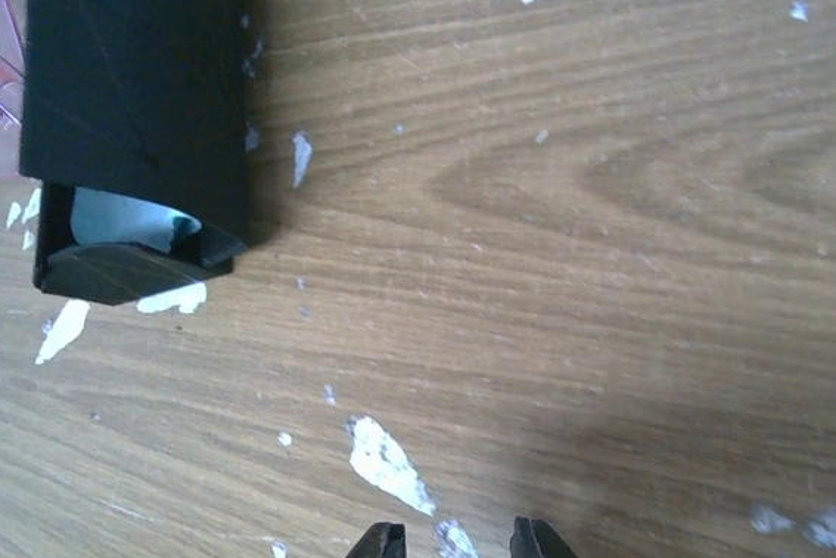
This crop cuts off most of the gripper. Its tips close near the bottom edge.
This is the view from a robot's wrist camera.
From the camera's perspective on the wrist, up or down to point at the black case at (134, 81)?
Up
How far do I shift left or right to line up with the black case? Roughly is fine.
Left 3 in
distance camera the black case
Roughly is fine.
~5 in
